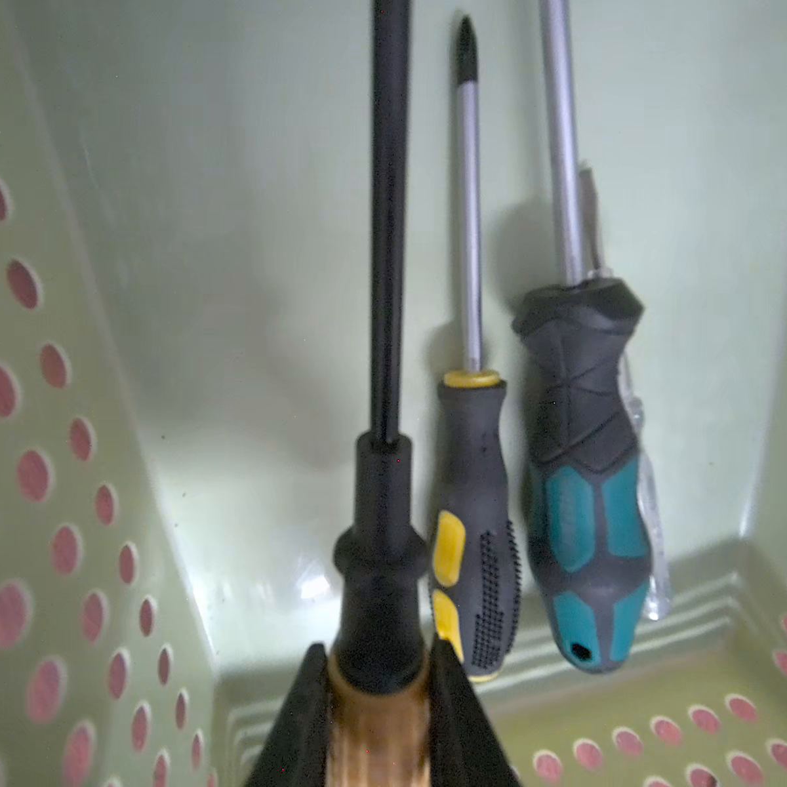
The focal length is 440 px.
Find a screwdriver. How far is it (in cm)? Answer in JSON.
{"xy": [573, 321], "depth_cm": 10.8}
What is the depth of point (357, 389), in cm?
12.7
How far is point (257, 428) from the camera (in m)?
0.126
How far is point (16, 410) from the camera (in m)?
0.081
